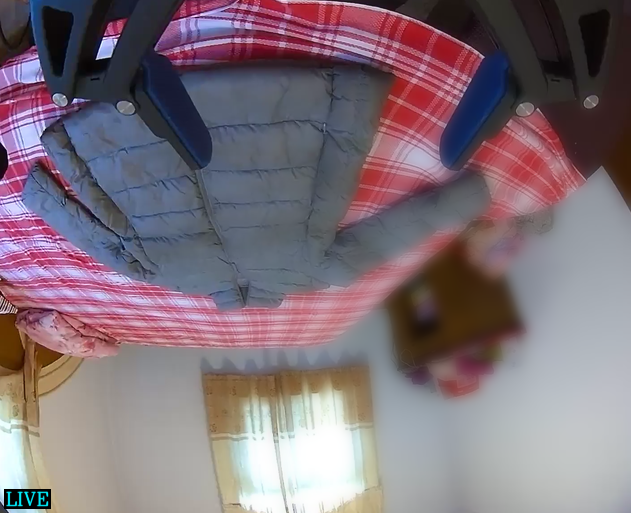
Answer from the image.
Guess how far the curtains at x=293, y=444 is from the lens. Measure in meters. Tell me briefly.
1.96 meters from the camera.
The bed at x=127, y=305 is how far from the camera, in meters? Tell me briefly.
0.85 meters.
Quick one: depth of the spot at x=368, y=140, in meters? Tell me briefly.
0.36 meters from the camera.
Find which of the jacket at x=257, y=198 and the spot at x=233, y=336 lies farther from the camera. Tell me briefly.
The spot at x=233, y=336.
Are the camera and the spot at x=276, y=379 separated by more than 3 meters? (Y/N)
N
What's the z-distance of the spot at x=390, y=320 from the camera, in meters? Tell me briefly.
Close to 2.57 meters.
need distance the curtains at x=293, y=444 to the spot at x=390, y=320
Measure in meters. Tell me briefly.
Around 1.49 meters.
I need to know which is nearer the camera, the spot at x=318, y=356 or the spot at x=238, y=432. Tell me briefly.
the spot at x=238, y=432
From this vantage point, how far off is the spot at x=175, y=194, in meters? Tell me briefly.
0.41 meters.
